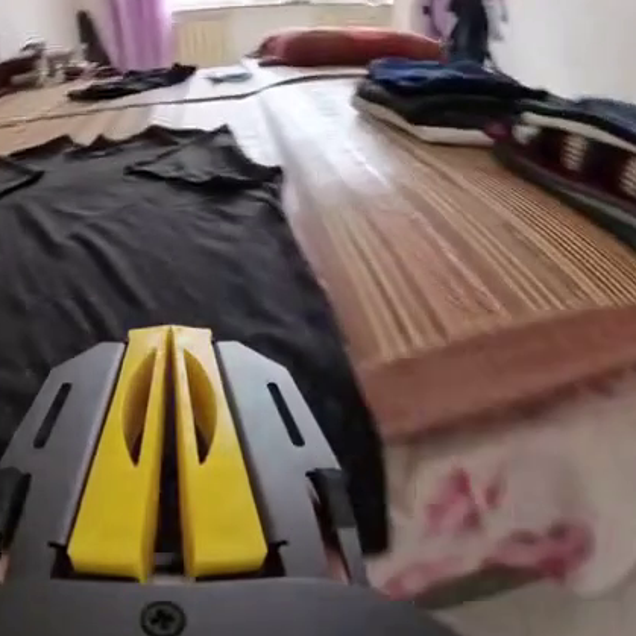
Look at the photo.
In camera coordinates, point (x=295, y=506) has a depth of 7 centimetres.
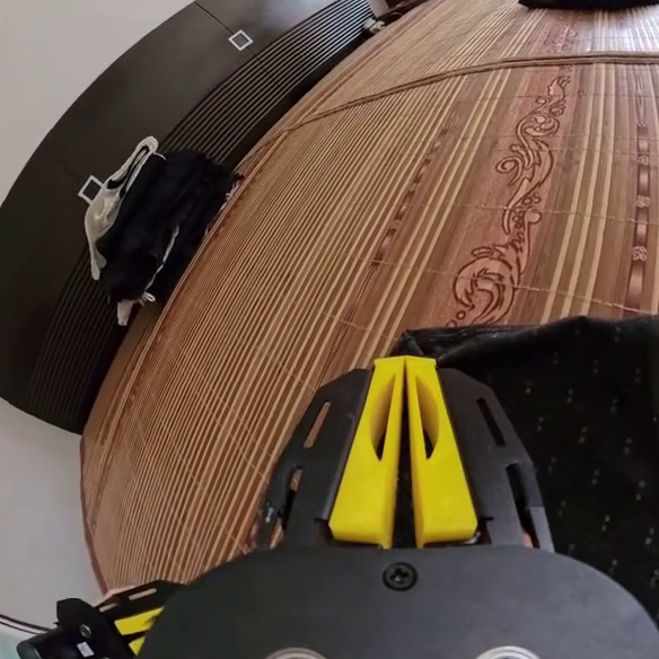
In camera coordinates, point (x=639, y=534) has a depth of 8 centimetres.
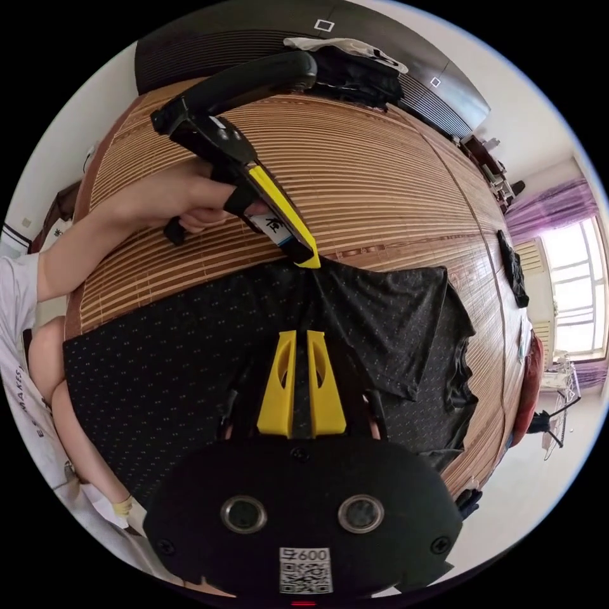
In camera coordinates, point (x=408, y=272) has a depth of 29 centimetres.
